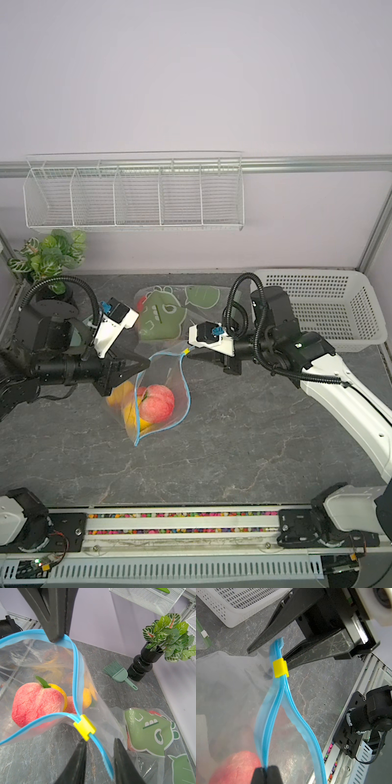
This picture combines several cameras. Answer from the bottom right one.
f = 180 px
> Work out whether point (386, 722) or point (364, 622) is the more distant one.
Point (386, 722), by depth.
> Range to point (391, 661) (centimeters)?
Roughly 76 centimetres from the viewpoint.
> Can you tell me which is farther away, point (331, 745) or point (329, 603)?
Farther: point (331, 745)
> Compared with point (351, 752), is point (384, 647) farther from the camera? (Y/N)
Y
